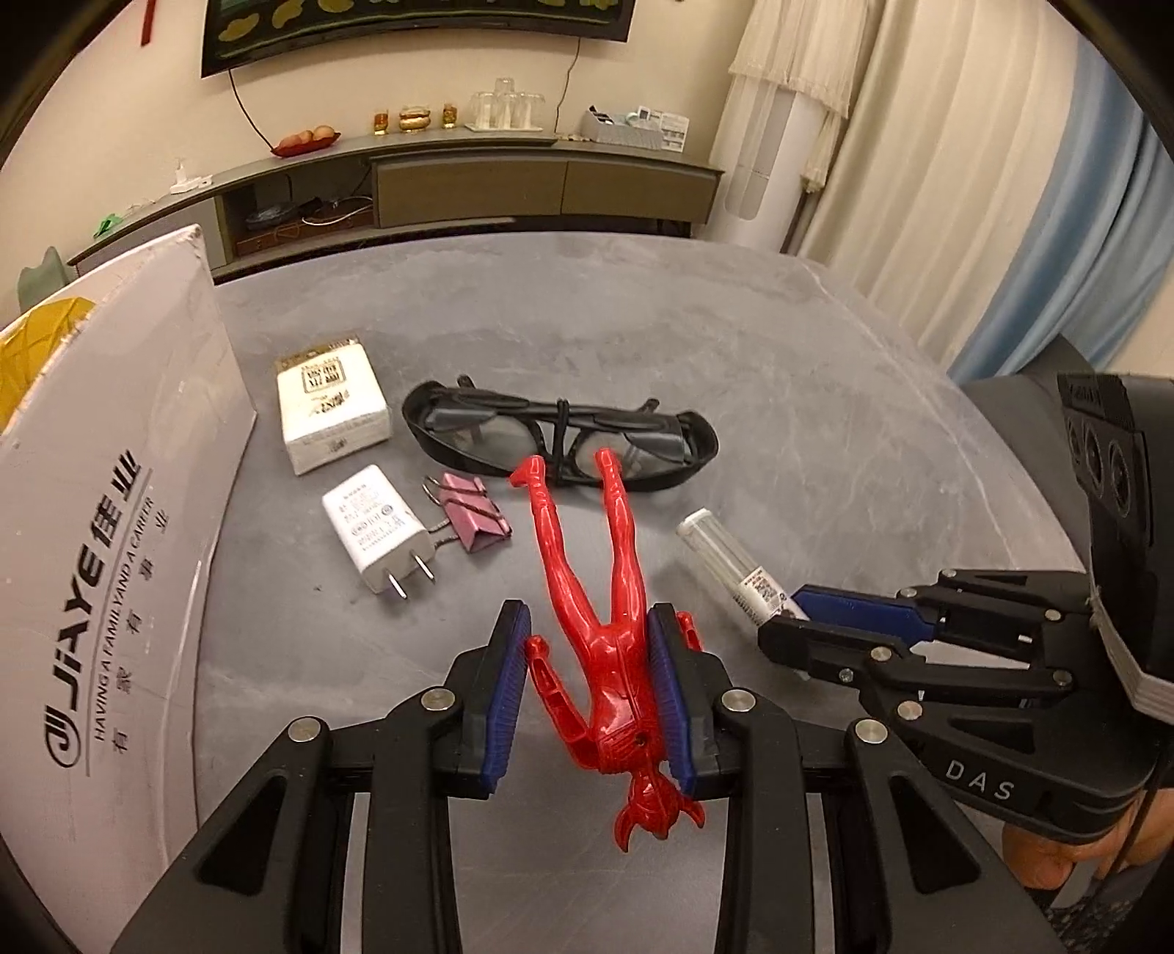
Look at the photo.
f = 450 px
If this photo were printed on thin paper, held up to a light and viewed from the back, on which side would the white box near column 332, row 402 be: left or right?
Options: left | right
right
If this photo were printed across a two-page spread, which page would the white box near column 332, row 402 be on, left or right?
Options: left | right
left
To slide the white charger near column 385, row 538 away from the centre of the photo, which side of it should I push, left or right?
Options: right | left
right
